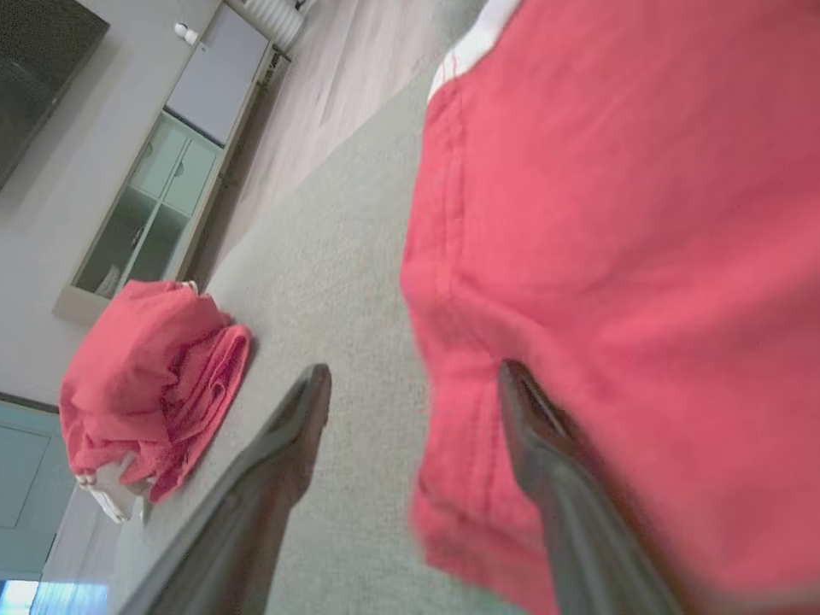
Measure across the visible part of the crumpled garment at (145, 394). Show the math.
Real size ≈ 18.0 cm
Edge pixels: (84, 486), (210, 297)
Apparent size = √((210 − 84)² + (486 − 297)²) = 227 px
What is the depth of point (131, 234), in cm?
190.6
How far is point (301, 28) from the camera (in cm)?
281.9
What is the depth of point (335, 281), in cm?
24.6
